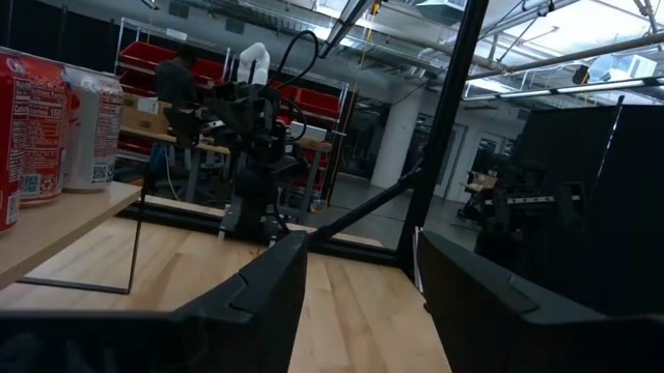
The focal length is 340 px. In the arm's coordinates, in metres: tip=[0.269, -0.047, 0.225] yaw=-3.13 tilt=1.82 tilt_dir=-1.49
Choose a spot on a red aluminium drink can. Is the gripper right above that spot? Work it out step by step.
Red aluminium drink can: at (43, 180)
Where the gripper would land: below the picture
Offset right in the picture ≈ -0.251 m
Offset up in the picture ≈ 0.170 m
Picture right, in the arm's axes = (cos(yaw), sin(yaw)) = (cos(-3.13), sin(-3.13)) = (-1.000, -0.012)
Picture up, in the arm's axes = (-sin(yaw), cos(yaw)) = (0.012, -1.000)
Move = offset right * picture right + offset up * picture up = -0.251 * (-1.000, -0.012) + 0.170 * (0.012, -1.000) = (0.253, -0.167) m
Goal = tip + move = (0.269, -0.047) + (0.253, -0.167) = (0.522, -0.214) m
Distance to move = sqrt(0.253^2 + (-0.167)^2) = 0.303 m
Lined up (within 0.02 m)? 0.303 >= 0.02, so no
